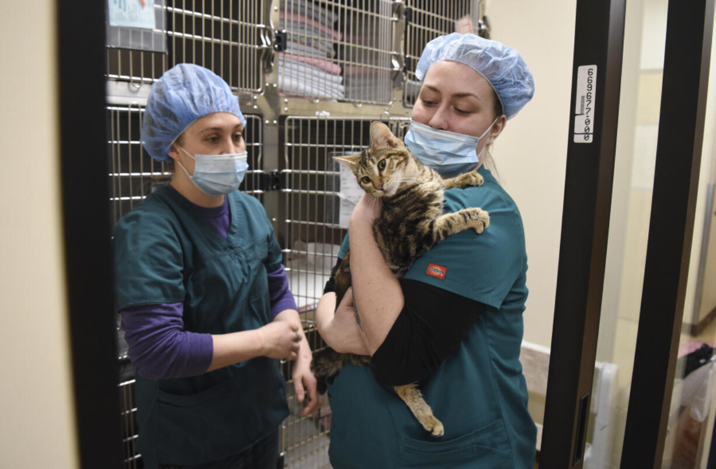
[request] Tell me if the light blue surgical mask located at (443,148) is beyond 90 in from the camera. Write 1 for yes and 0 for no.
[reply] 0
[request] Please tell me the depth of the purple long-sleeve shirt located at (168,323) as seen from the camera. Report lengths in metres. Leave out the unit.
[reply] 1.128
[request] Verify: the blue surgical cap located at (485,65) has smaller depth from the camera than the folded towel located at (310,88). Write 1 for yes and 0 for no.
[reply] 1
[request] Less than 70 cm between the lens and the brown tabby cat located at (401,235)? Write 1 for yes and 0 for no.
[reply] 0
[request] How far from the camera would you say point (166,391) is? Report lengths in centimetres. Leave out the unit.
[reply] 124.1
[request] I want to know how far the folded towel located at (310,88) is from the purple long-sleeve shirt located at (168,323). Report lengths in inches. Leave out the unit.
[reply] 33.3
